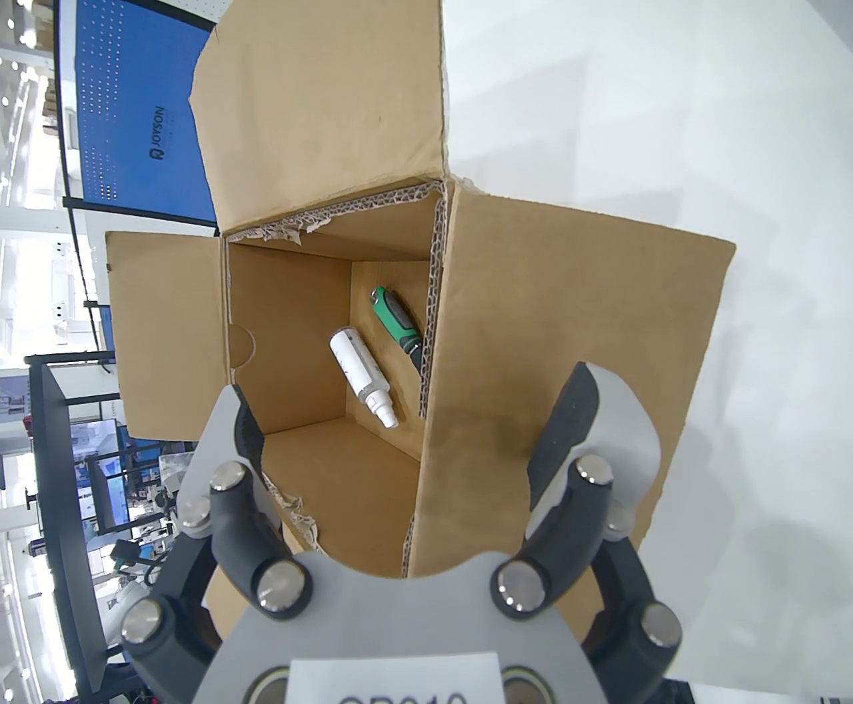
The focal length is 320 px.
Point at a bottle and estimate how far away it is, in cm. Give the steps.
Pixel: (356, 371)
Edge pixels: (351, 387), (380, 370)
Span in pixels = sqrt((380 - 351)**2 + (387 - 370)**2) = 34 px
Actual span ~ 3.5 cm
Distance = focal length * actual span / span in pixels = 320 * 3.5 / 34 = 32.9 cm
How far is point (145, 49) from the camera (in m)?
1.51
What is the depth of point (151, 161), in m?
2.10
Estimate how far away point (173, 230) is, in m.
2.66
